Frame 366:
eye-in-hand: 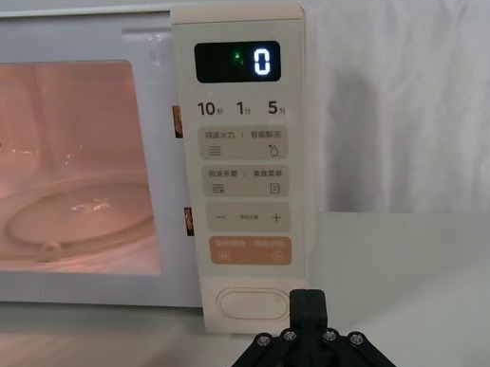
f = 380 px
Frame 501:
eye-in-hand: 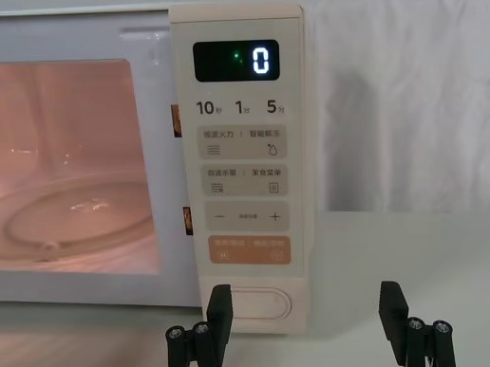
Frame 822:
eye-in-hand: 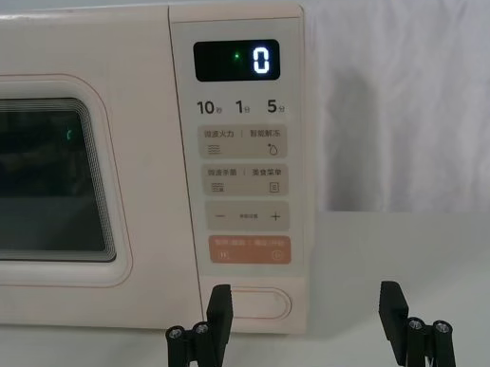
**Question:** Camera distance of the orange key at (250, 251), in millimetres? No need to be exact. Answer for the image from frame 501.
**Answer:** Estimated at 269 millimeters.

